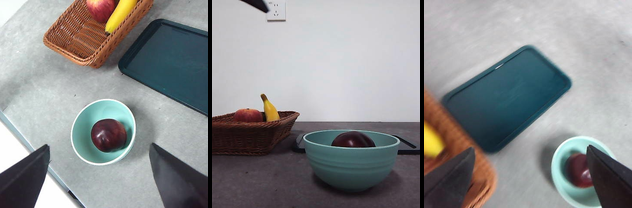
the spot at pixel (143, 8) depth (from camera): 46.3 cm
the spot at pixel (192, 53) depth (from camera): 40.3 cm
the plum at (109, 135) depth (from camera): 32.6 cm
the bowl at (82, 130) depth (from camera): 37.4 cm
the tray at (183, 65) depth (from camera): 39.9 cm
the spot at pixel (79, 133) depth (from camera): 36.6 cm
